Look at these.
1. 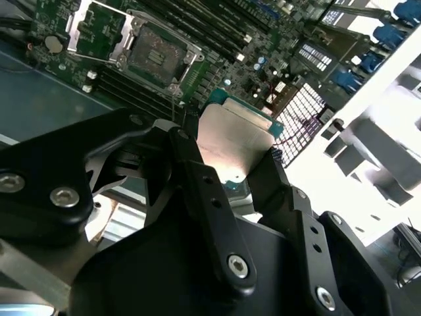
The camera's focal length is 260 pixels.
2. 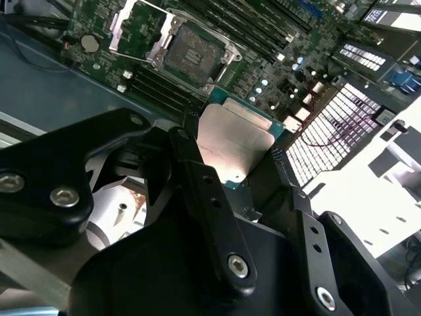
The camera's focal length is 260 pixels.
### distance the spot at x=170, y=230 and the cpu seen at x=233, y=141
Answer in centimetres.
about 8.0 centimeters

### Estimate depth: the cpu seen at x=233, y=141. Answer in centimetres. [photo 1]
about 14.5 centimeters

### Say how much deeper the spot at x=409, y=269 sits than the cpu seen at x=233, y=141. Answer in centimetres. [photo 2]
about 181.5 centimeters

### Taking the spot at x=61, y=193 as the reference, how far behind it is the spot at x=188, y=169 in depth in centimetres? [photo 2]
about 2.3 centimeters

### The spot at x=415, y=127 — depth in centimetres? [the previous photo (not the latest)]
about 38.8 centimeters

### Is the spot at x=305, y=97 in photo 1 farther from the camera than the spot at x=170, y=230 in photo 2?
yes

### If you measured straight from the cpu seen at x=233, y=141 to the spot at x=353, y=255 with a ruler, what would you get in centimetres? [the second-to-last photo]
about 7.8 centimeters

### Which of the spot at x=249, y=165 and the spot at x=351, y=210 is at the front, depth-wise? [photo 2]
the spot at x=249, y=165

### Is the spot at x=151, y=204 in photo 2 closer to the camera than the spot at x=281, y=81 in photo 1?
yes

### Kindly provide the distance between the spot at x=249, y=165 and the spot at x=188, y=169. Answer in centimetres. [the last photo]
about 7.1 centimeters

